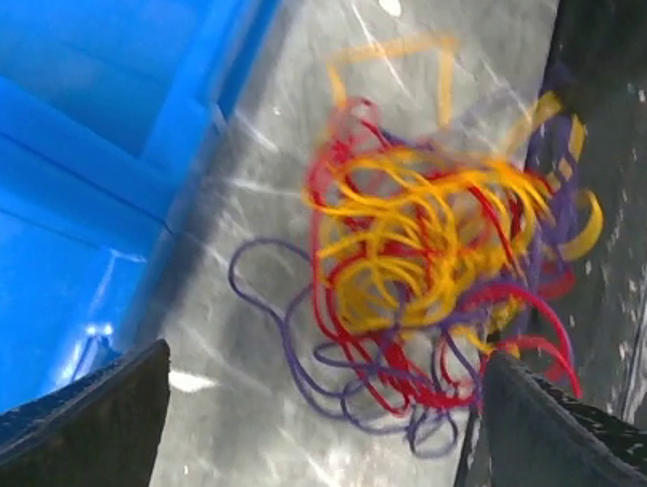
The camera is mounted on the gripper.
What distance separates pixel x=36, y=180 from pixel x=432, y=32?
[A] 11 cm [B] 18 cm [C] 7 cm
B
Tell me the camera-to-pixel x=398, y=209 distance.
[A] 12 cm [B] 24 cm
B
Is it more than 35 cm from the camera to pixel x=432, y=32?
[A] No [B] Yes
A
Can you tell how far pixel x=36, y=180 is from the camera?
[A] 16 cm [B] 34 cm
A
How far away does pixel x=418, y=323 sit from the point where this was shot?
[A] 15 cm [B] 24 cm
B
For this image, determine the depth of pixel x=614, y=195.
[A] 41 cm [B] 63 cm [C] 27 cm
C
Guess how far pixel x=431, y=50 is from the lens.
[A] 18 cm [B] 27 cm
B
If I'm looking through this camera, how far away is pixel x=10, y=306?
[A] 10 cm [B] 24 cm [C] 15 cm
B
